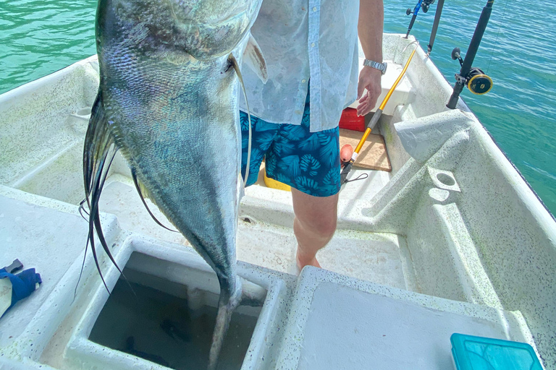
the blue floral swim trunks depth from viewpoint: 1.47 m
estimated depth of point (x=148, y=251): 1.39 m
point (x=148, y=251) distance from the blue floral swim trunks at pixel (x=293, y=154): 0.62 m
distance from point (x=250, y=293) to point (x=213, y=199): 0.43 m
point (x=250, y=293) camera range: 1.32 m
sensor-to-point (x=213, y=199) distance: 1.05 m
